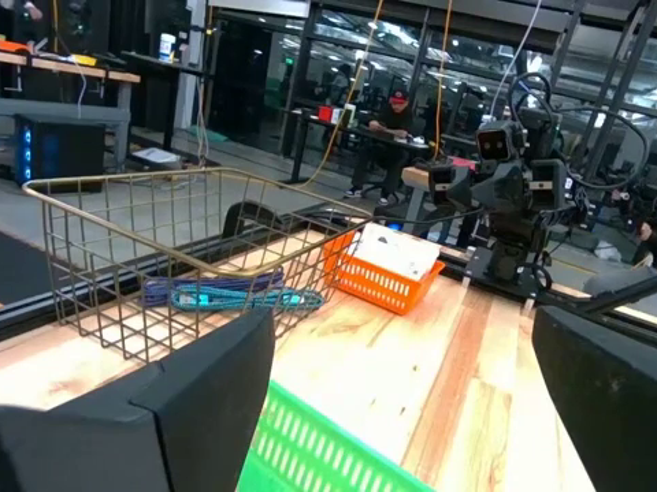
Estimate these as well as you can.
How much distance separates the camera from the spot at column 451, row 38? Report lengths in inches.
~164.2in
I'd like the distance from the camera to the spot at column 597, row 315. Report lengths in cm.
~68.8cm
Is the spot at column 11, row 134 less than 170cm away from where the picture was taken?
no
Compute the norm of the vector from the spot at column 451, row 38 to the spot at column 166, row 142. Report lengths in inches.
~118.4in
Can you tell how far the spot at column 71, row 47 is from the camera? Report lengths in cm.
~346.0cm
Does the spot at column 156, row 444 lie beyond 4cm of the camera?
yes
